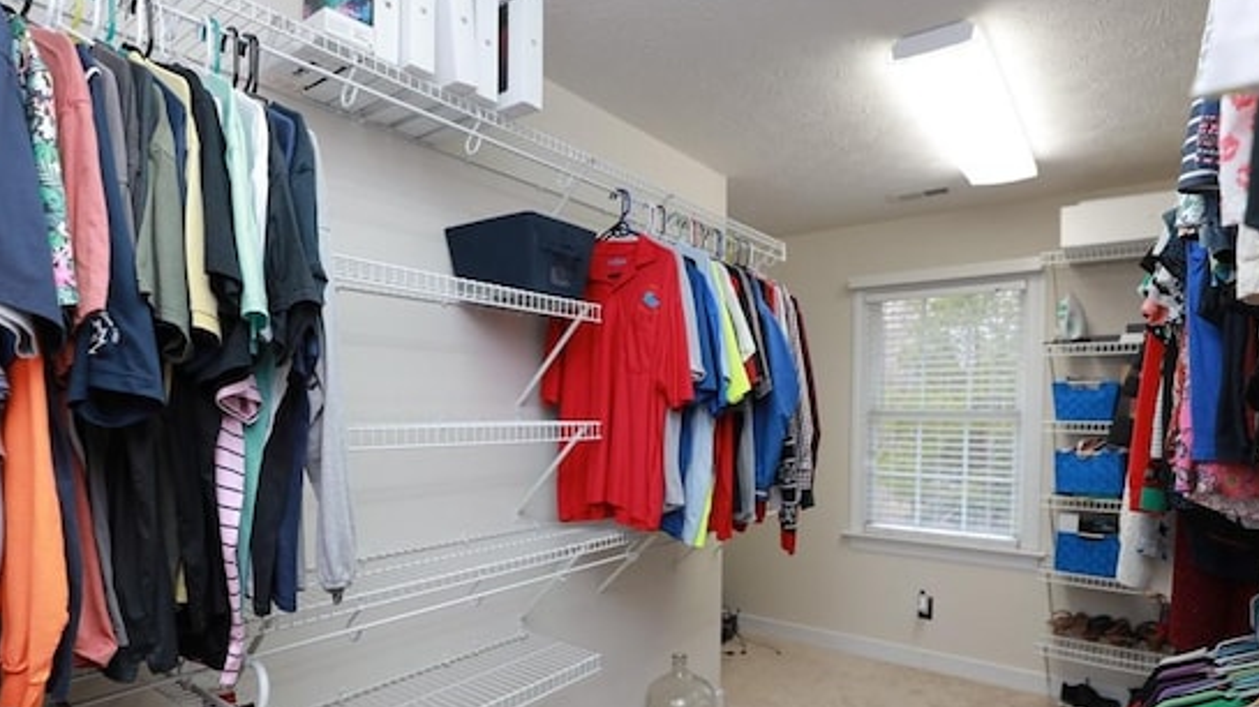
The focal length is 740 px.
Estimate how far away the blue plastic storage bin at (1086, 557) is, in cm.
321.3
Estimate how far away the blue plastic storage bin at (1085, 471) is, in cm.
315.0
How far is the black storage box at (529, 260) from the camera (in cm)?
190.9
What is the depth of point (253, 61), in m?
1.284
